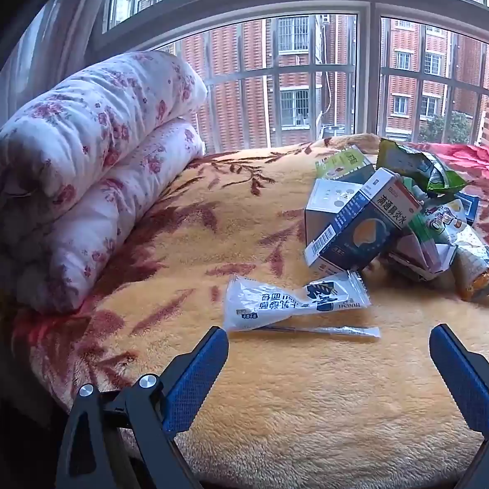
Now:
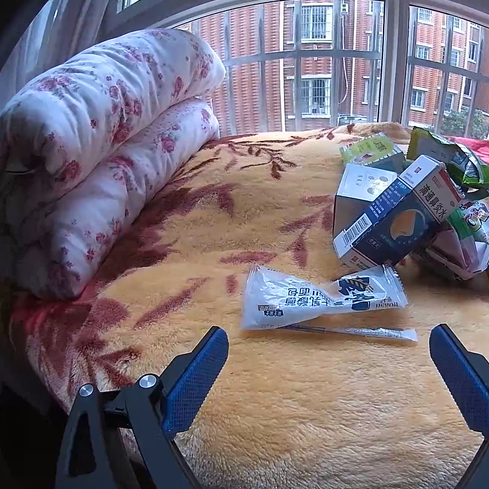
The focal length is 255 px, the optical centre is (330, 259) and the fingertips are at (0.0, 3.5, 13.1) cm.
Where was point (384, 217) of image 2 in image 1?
[345, 227]
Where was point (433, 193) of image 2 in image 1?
[391, 203]
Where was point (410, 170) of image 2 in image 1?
[370, 182]
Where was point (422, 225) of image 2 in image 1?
[384, 232]
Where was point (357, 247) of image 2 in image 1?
[324, 256]
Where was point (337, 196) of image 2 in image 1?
[306, 211]
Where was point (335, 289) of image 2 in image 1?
[304, 293]
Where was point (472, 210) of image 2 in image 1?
[436, 214]
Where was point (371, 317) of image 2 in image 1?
[337, 317]
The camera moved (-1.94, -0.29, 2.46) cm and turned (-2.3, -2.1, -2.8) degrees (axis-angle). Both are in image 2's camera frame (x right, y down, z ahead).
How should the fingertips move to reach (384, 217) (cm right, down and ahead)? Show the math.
In image 1: (345, 227)
Lens distortion: small
Without the rotation = (345, 227) rotated by (2.3, 2.1, 2.8) degrees = (356, 217)
Parallax in x = 356 − 384 = -28 px
Pixels from centre = 356 − 330 = 26 px
Depth = (focal length × move right − pixels from centre × move ahead) ÷ parallax = (255 × (-1.94) − 26 × 2.46) ÷ (-28) = (-494.7 − 63.96) ÷ (-28) = -558.66 ÷ (-28) = 20.0 cm
Right of the camera = (x − centre x) × depth ÷ focal length = (384 − 330) × 20.0 ÷ 255 = 4.2 cm
Down from the camera = (y − centre y) × depth ÷ focal length = (217 − 259) × 20.0 ÷ 255 = -3.3 cm
Offset = (right, down, depth) − fingertips = (4.2, -3.3, 20.0) − (0.0, 3.5, 13.1) = (4.2, -6.8, 6.9) cm
Between the fingers? no
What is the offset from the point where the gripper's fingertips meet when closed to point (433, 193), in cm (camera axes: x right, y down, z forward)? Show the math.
In image 1: (391, 203)
Lens distortion: too large to triangulate
Depth by eye ≈ 19.4 cm
Right of the camera ≈ 8.5 cm
Down from the camera ≈ -5.4 cm
Offset = (right, down, depth) − fingertips = (8.5, -5.4, 19.4) − (0.0, 3.5, 13.1) = (8.5, -8.9, 6.3) cm
Between the fingers? no
